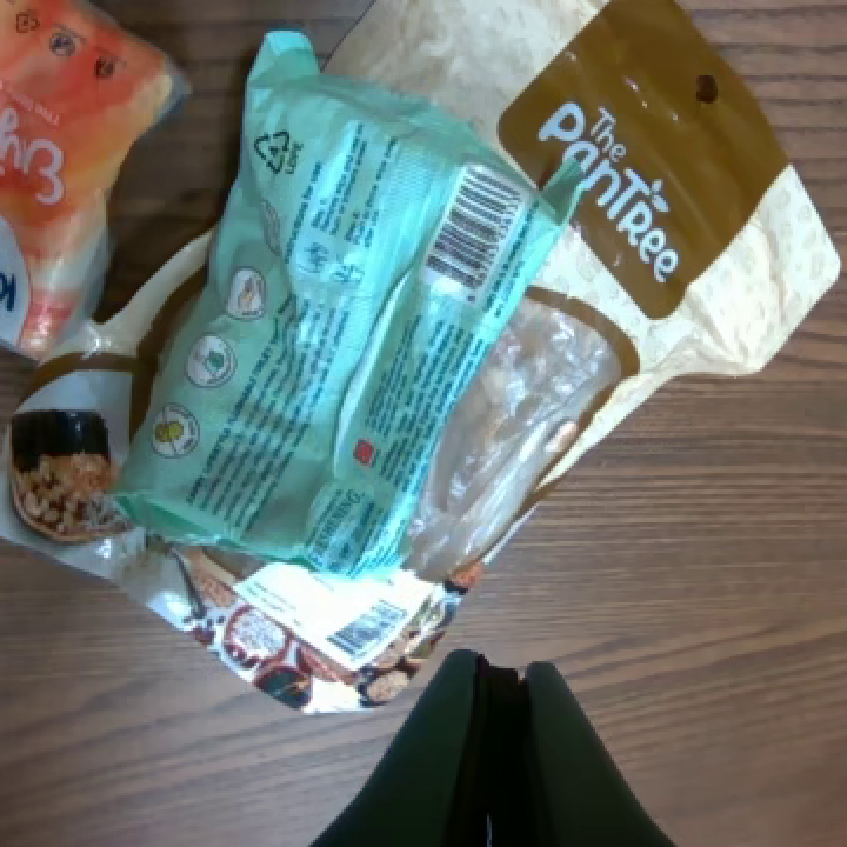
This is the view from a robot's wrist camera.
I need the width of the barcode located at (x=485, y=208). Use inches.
0.5 inches
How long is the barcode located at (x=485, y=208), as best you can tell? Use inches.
0.9 inches
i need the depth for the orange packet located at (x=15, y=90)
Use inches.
6.0 inches
